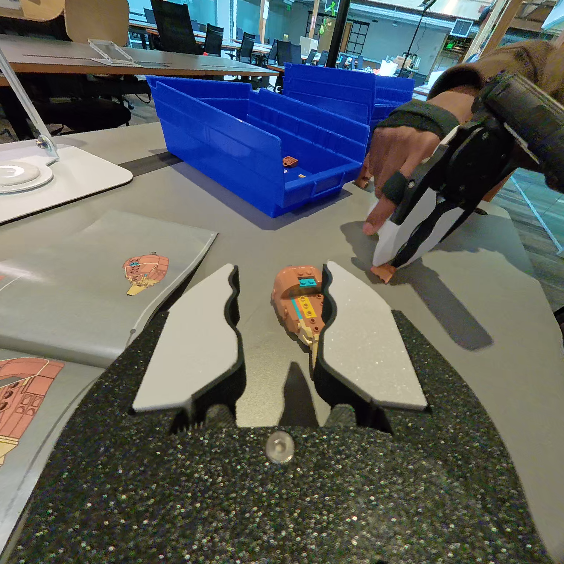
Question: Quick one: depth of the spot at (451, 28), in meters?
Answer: 4.797 meters

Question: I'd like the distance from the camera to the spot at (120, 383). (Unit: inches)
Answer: 2.6 inches

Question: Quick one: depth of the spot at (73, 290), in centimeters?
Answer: 17.4 centimeters

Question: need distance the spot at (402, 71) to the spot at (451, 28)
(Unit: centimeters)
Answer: 144.0 centimeters

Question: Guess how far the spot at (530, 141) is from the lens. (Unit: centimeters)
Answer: 17.2 centimeters

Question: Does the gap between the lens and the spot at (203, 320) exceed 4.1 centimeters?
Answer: Yes

